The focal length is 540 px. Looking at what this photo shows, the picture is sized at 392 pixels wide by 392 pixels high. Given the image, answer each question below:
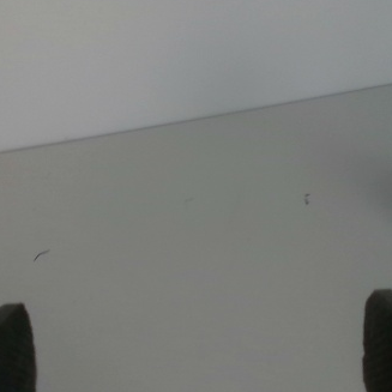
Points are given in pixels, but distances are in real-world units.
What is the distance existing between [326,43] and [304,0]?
0.205 feet

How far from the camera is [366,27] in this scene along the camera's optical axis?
572mm

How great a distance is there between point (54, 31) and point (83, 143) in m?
0.137

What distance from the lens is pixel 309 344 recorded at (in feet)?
1.413

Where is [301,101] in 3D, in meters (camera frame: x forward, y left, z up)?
(0.631, -0.122, 0.110)

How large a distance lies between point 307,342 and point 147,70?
12.16 inches

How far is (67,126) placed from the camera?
59.2 centimetres

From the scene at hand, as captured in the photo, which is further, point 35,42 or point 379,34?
point 379,34

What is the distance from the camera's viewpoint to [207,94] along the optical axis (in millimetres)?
596

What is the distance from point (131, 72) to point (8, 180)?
0.172m

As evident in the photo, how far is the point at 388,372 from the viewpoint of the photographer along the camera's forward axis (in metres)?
0.108

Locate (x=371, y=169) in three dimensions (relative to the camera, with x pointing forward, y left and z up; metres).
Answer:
(0.561, -0.179, 0.027)

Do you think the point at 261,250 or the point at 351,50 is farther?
the point at 351,50

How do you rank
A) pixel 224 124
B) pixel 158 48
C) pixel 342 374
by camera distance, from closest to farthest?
pixel 342 374
pixel 158 48
pixel 224 124

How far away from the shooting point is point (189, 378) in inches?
16.46

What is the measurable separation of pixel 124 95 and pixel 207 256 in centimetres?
20.3

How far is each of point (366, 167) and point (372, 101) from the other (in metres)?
0.104

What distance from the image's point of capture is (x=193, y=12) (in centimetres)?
52.1

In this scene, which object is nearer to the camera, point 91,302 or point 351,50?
point 91,302

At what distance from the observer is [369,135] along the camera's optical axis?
1.942ft

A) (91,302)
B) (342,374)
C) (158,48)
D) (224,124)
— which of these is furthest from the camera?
(224,124)

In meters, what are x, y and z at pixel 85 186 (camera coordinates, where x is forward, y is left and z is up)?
(0.560, 0.114, 0.010)

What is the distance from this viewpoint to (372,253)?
1.607 feet
